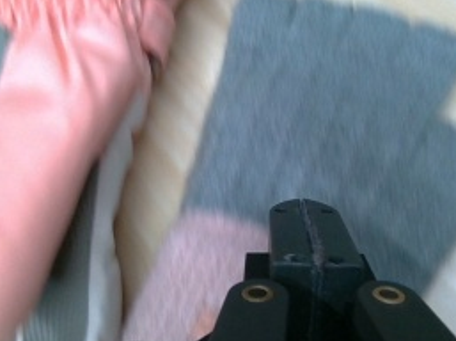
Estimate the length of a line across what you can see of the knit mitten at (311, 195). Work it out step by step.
Physical span ≈ 9.8 cm
Endpoints: (197, 155), (454, 245)
Span in the image = √((454 − 197)² + (245 − 155)²) = 272 px
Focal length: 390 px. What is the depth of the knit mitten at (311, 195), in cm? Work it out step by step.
Depth = focal length × physical span / span in the image = 390 × 9.8 / 272 = 14.1 cm
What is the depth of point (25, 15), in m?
0.127
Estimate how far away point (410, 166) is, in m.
0.142
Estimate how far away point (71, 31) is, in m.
0.123
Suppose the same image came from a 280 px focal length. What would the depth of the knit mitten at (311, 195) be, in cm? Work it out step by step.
Depth = focal length × physical span / span in the image = 280 × 9.8 / 272 = 10.1 cm
